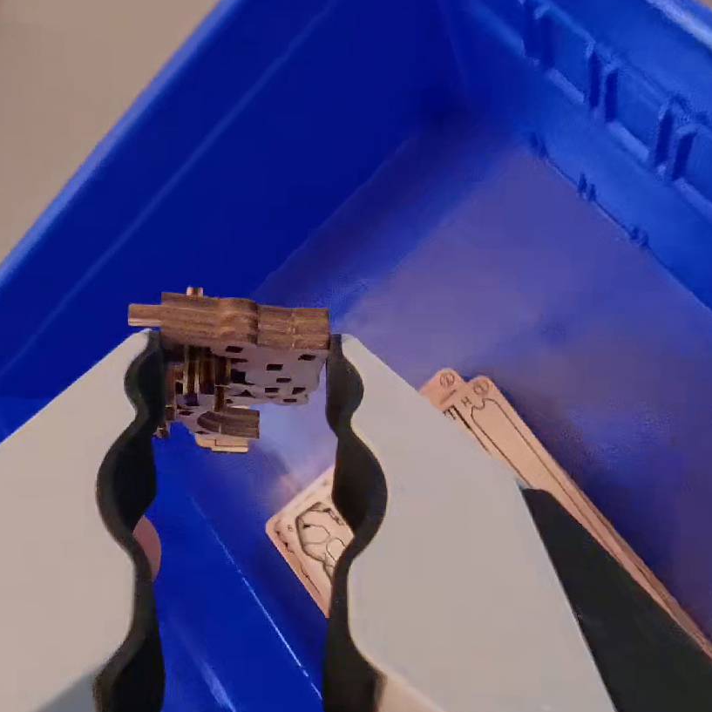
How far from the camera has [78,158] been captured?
12.98 inches

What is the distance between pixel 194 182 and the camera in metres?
0.222

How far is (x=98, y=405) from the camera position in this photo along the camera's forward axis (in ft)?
0.344

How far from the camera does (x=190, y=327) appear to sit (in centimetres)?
12.9

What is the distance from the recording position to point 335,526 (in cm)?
24.6
